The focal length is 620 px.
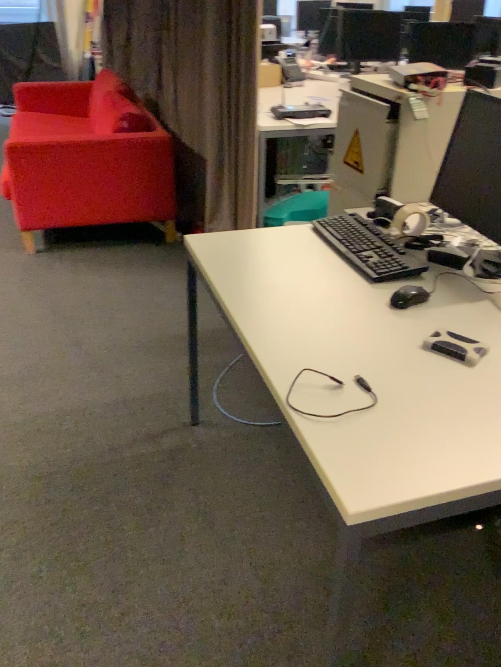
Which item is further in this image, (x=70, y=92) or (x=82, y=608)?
(x=70, y=92)

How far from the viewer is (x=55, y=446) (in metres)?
2.15

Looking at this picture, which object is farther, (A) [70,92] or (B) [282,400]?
(A) [70,92]

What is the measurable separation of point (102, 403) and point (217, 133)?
5.40 ft

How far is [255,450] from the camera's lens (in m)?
2.18

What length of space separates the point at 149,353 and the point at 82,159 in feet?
4.52

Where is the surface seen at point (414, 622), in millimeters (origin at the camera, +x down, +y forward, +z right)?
(739, 1606, 418)

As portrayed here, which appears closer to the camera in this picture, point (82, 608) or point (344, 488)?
point (344, 488)

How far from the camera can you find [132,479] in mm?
2027

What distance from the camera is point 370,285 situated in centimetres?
164

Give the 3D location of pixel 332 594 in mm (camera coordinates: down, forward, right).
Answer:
(527, 1274, 165)

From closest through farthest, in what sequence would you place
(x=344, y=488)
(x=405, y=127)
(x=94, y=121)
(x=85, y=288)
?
1. (x=344, y=488)
2. (x=405, y=127)
3. (x=85, y=288)
4. (x=94, y=121)

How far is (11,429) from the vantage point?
2.23 meters

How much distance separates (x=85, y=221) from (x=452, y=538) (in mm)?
2639

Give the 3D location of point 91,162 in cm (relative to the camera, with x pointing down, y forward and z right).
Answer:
(-95, 345, -89)

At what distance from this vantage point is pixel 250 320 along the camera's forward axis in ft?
4.82

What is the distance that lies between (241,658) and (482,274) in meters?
1.17

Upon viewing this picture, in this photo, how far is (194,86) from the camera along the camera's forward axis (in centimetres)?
332

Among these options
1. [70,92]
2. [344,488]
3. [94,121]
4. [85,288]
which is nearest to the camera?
[344,488]

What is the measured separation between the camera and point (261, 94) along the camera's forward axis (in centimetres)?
403

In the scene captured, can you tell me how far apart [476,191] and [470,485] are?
3.18ft

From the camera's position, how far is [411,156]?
2.22 metres

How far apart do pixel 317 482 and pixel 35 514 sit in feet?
2.79
